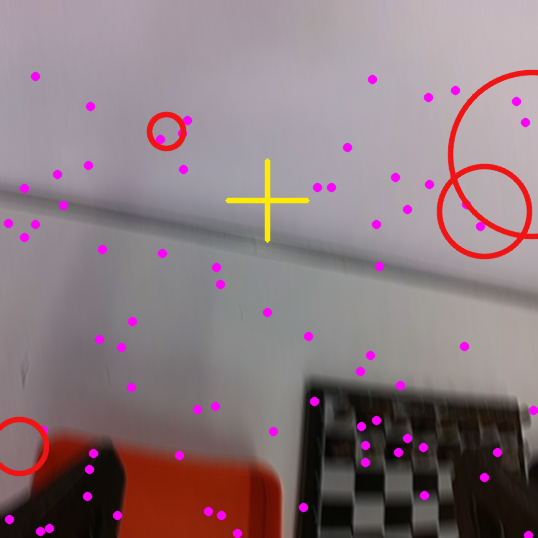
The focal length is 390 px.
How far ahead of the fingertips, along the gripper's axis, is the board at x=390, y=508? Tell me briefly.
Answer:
5.0 inches in the pointing direction.
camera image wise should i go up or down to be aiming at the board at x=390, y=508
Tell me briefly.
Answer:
Shift down.
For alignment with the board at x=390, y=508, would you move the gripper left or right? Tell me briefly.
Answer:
Right for the board at x=390, y=508.
